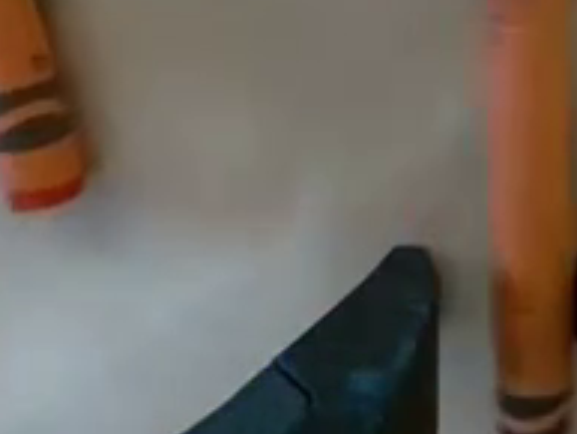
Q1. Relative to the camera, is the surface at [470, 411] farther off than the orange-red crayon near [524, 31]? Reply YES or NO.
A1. YES.

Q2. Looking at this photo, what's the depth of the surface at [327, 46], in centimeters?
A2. 9.6

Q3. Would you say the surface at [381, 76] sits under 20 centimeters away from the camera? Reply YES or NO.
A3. YES.

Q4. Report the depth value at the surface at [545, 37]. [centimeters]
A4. 8.7

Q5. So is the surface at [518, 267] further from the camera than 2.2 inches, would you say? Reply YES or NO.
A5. YES.

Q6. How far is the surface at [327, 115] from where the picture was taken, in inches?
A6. 3.9

